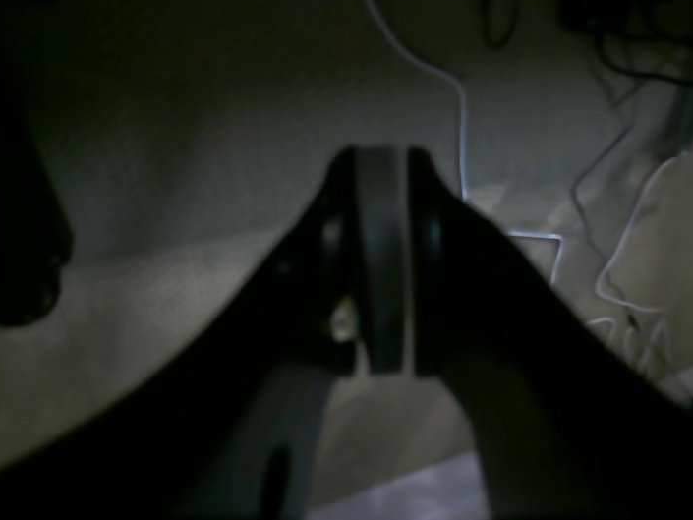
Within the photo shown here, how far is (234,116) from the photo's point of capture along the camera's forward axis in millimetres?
610

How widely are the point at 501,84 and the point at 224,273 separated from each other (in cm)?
44.2

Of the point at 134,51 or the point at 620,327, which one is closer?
the point at 134,51

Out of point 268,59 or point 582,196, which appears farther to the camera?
point 582,196

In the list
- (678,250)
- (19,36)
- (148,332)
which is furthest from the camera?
(678,250)

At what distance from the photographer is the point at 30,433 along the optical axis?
75.5cm

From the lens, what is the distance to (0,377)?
2.289ft

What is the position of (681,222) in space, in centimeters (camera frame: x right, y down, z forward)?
(64.9, -7.1, 98.0)

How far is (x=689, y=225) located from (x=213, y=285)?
0.89 meters

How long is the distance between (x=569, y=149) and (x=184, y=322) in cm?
61.0

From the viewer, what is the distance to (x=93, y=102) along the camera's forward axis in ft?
1.83

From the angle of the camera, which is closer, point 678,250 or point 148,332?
point 148,332

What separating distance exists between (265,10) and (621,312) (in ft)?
2.93

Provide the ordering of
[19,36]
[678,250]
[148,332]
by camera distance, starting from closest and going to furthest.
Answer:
1. [19,36]
2. [148,332]
3. [678,250]

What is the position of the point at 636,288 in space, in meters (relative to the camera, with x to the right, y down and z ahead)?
(0.585, 0.058, 1.038)

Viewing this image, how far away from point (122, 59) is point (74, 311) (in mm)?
311

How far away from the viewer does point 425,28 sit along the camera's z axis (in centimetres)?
61.9

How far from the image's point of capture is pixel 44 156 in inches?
22.63

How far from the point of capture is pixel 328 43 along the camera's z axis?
597 mm

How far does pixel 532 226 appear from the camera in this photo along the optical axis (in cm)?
85.0

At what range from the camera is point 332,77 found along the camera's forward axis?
0.62 m

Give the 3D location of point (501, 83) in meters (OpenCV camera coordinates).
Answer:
(0.208, -0.237, 0.692)

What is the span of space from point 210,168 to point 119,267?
163 mm
